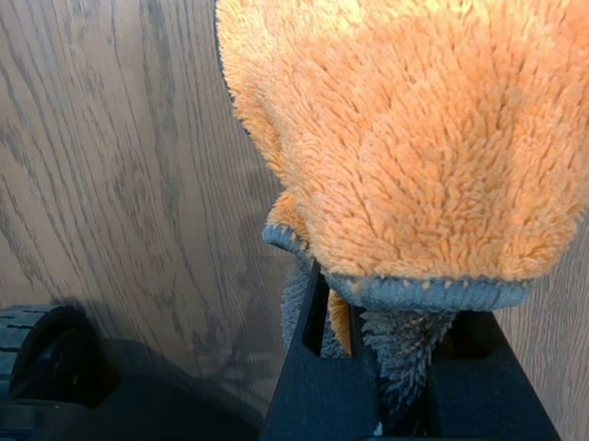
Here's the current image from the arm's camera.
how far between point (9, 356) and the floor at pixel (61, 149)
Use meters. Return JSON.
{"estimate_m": 0.193}

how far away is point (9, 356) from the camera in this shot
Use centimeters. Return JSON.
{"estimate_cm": 42.6}

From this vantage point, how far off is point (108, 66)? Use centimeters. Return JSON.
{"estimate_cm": 43.4}

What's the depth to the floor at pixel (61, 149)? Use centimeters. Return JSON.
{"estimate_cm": 47.1}

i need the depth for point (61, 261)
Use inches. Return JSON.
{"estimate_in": 20.4}

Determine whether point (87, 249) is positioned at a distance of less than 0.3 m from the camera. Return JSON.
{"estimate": false}

